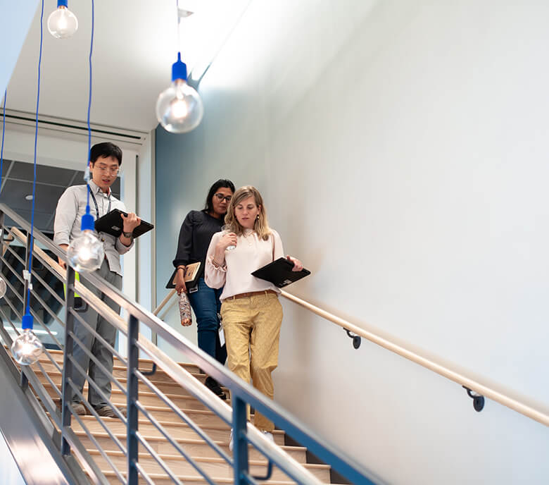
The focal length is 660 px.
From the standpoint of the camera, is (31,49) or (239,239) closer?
(239,239)

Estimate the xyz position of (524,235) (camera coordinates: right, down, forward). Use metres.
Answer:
(0.98, -0.03, 2.59)

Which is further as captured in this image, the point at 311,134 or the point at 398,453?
the point at 311,134

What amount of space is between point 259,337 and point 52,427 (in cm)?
121

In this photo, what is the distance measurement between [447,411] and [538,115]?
4.30 ft

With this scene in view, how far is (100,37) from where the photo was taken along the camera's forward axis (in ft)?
18.4

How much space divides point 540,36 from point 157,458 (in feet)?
6.91

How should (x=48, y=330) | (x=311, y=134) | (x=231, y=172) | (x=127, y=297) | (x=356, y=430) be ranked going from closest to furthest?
(x=127, y=297) < (x=48, y=330) < (x=356, y=430) < (x=311, y=134) < (x=231, y=172)

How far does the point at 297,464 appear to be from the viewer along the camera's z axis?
1475 mm

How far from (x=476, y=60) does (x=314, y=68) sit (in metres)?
1.52

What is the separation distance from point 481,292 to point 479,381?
1.21 feet

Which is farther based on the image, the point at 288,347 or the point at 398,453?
the point at 288,347

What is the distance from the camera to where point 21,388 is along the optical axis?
10.4ft

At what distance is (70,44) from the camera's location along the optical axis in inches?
222

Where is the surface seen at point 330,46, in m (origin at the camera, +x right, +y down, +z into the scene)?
(0.35, -1.22, 4.12)

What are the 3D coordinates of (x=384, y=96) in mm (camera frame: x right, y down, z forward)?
(592, -781, 3549)

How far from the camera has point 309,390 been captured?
403cm

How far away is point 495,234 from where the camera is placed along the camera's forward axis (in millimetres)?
2734

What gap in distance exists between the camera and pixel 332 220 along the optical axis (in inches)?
155

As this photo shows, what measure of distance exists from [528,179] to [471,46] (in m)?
0.74

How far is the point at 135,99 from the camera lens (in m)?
6.63

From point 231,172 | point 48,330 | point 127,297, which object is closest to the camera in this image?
point 127,297

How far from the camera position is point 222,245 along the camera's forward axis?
11.9ft
